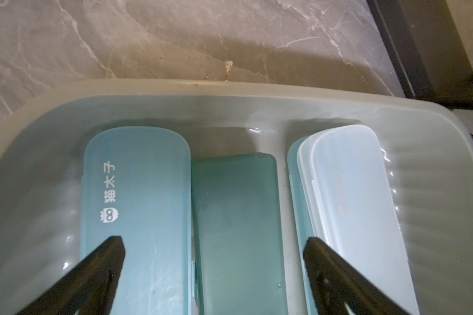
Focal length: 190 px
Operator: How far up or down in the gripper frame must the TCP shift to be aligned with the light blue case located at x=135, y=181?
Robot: Up 0.003m
